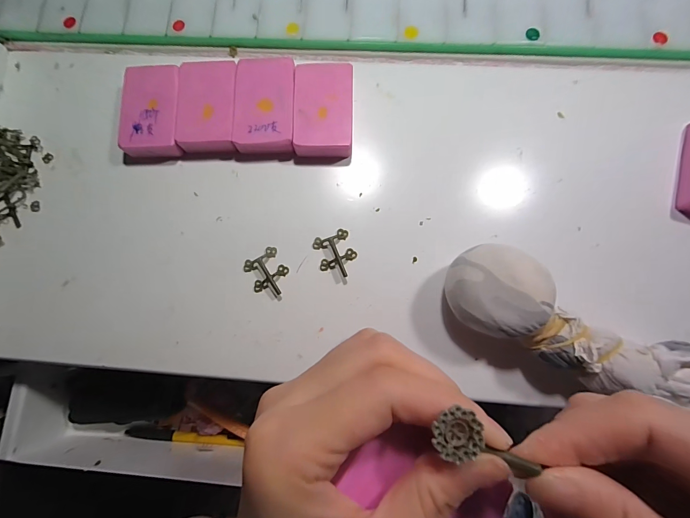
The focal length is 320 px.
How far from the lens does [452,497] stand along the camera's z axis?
0.101 meters

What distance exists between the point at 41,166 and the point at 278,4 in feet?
0.772

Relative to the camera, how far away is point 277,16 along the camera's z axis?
262 millimetres

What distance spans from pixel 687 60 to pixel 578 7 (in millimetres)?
94

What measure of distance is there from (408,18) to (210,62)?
0.163 m

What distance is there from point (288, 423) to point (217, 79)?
247 millimetres

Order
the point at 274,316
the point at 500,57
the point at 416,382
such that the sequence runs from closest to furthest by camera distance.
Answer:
the point at 416,382
the point at 274,316
the point at 500,57

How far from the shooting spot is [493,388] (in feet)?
0.730

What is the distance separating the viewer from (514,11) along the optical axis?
10.17 inches

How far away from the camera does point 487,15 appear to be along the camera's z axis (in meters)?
0.259

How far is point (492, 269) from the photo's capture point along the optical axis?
0.193 m

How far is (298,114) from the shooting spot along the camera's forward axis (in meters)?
0.236

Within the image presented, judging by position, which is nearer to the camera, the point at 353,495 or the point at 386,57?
the point at 353,495

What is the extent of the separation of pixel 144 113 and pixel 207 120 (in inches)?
1.91

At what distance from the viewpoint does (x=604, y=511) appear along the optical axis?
100 mm

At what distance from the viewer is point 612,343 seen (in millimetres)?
188

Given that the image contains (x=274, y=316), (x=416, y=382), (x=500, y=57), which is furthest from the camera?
(x=500, y=57)

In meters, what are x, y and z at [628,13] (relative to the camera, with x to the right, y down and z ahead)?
(0.223, -0.194, 0.258)

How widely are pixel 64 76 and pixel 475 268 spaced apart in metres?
0.360

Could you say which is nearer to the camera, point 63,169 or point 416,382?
point 416,382

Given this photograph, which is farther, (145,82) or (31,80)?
(31,80)

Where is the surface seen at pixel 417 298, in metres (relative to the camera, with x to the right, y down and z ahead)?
(0.051, 0.028, 0.232)

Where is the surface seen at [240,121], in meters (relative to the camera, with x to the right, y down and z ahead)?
(-0.078, -0.102, 0.236)
